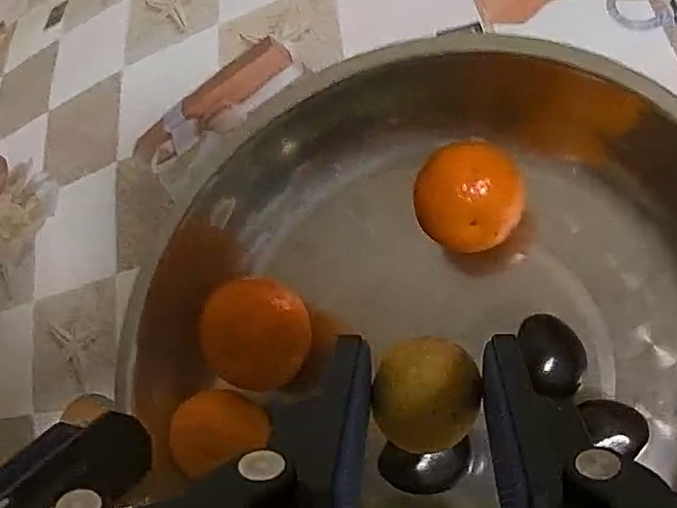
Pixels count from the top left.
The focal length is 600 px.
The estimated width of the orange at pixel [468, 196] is 36 millimetres.
